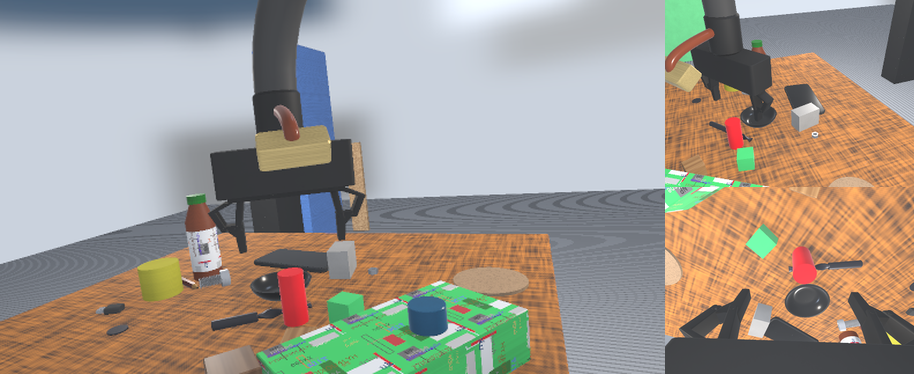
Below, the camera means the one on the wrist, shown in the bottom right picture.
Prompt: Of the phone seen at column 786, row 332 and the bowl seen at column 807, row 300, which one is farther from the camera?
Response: It would be the phone.

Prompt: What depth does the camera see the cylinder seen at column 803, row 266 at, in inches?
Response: 5.7 inches, roughly.

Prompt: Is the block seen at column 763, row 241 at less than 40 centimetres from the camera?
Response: yes

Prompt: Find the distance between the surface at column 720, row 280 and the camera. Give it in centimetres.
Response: The surface at column 720, row 280 sits about 23.0 centimetres away.

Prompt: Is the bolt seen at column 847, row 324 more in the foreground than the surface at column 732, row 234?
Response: no

